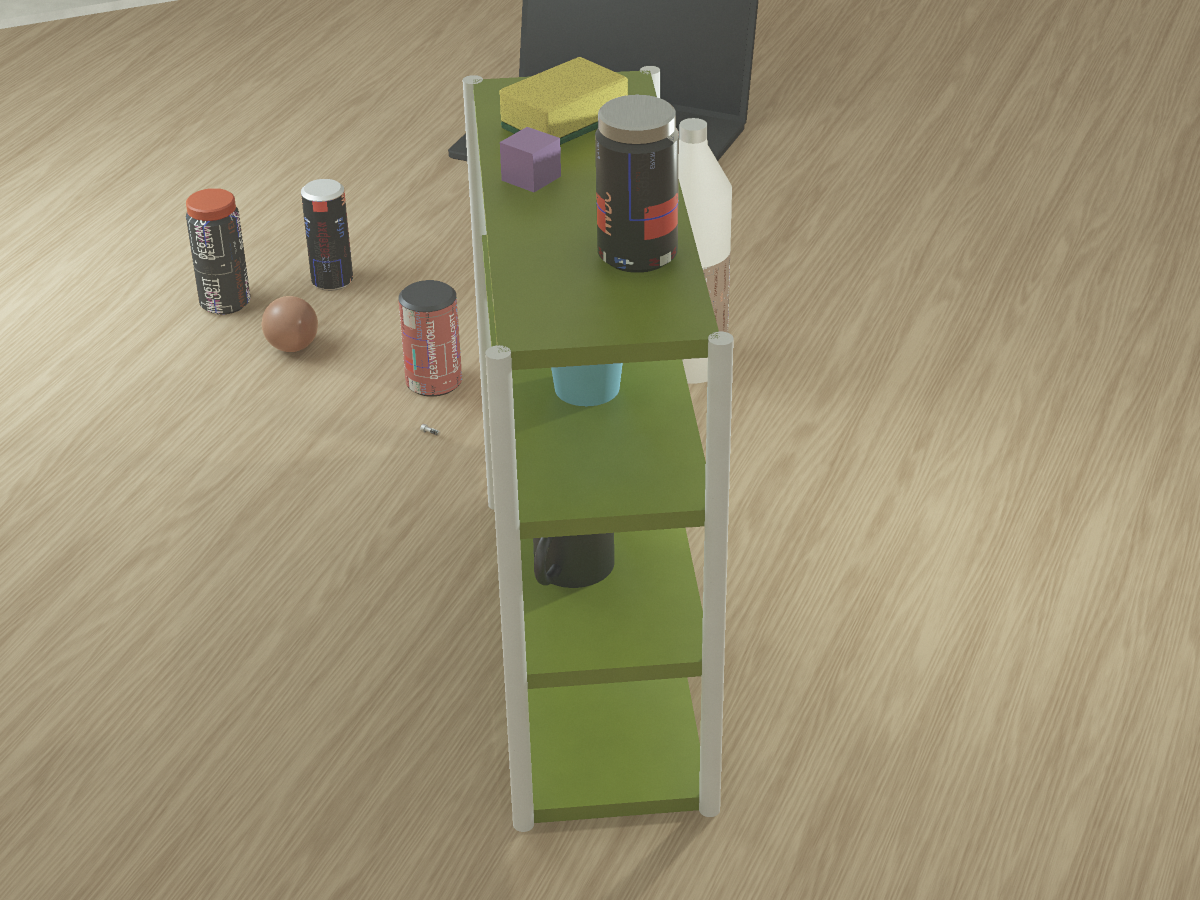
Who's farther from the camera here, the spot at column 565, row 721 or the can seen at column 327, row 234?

the can seen at column 327, row 234

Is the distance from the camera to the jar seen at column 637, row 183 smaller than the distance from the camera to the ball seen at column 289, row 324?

yes

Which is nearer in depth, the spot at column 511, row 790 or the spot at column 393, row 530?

the spot at column 511, row 790

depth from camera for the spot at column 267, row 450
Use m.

approximately 2.22 m

